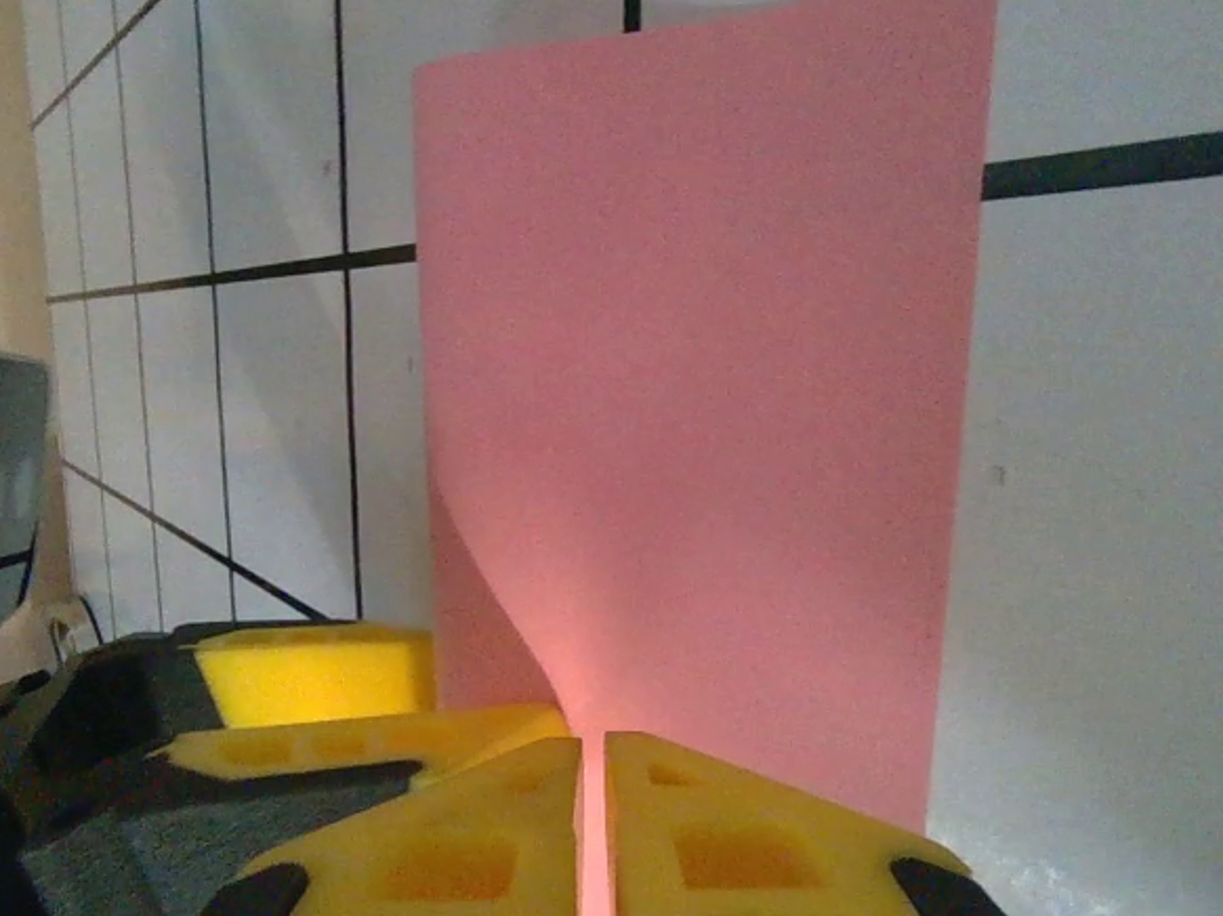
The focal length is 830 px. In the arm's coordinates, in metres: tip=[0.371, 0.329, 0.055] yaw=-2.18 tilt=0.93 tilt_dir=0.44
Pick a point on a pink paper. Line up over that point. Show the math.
Pink paper: at (696, 236)
Where the gripper would land: (795, 699)
Gap right in the picture ≈ -0.014 m
Gap up in the picture ≈ 0.067 m
Picture right, in the arm's axes = (cos(yaw), sin(yaw)) = (cos(-2.18), sin(-2.18)) = (-0.572, -0.820)
Picture up, in the arm's axes = (-sin(yaw), cos(yaw)) = (0.820, -0.572)
Move = gap right × picture right + gap up × picture up = -0.014 × (-0.572, -0.820) + 0.067 × (0.820, -0.572) = (0.063, -0.027) m
Target = tip + move = (0.371, 0.329) + (0.063, -0.027) = (0.434, 0.302) m
Distance to move = √(0.063² + (-0.027)²) = 0.069 m
Lined up to begin with (within 0.02 m)? 0.069 ≥ 0.02, so no
